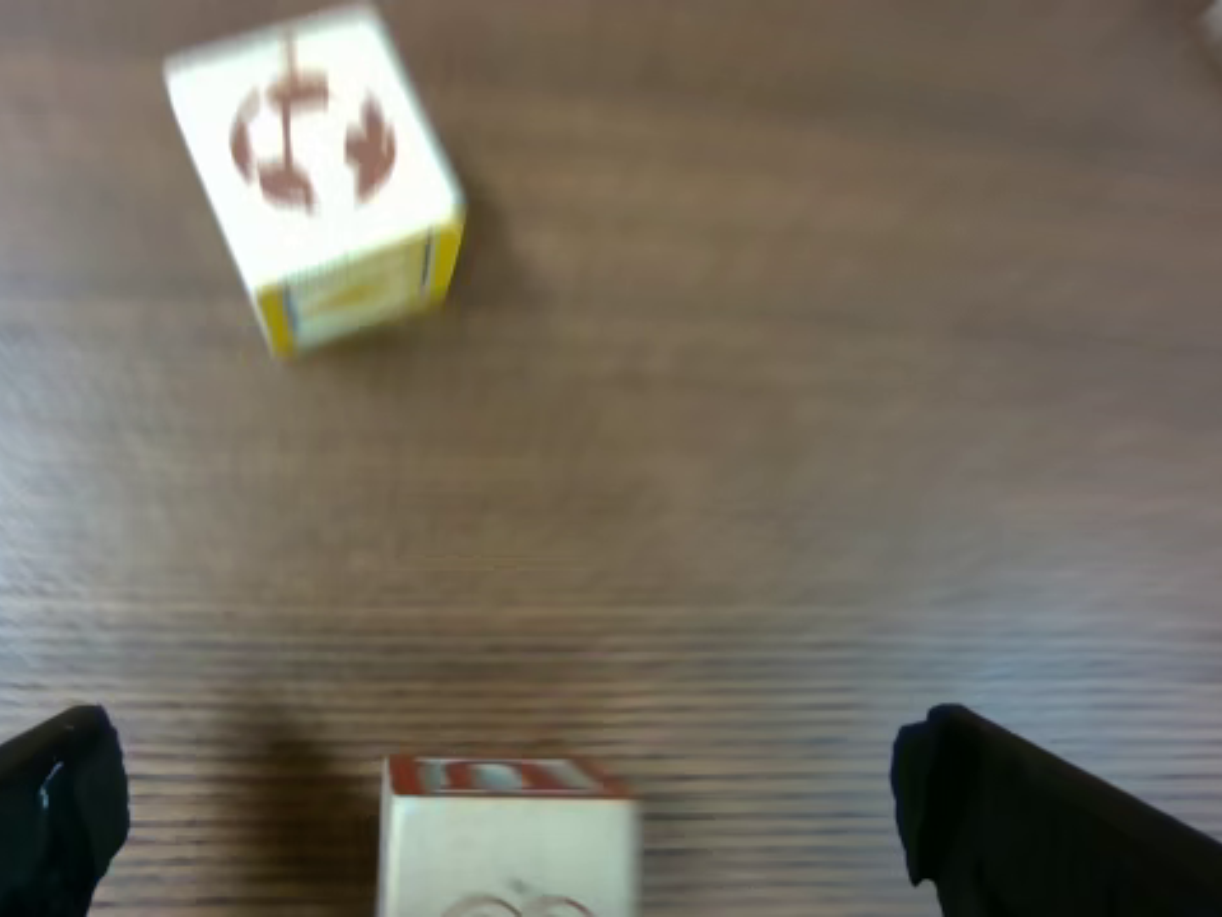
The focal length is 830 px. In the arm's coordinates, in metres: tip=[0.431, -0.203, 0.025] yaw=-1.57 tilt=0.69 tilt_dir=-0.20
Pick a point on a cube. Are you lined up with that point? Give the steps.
Cube: at (327, 177)
Going straight down, the gripper lands at: (483, 726)
Error right in the picture ≈ -0.025 m
Error up in the picture ≈ 0.070 m
Picture right, in the arm's axes = (cos(yaw), sin(yaw)) = (cos(-1.57), sin(-1.57)) = (0.001, -1.000)
Picture up, in the arm's axes = (-sin(yaw), cos(yaw)) = (1.000, 0.001)
Move = error right × picture right + error up × picture up = -0.025 × (0.001, -1.000) + 0.070 × (1.000, 0.001) = (0.070, 0.025) m
New position = tip + move = (0.431, -0.203) + (0.070, 0.025) = (0.501, -0.178) m
Distance to move = √(0.070² + 0.025²) = 0.074 m
Lined up (within 0.02 m)? 0.074 ≥ 0.02, so no
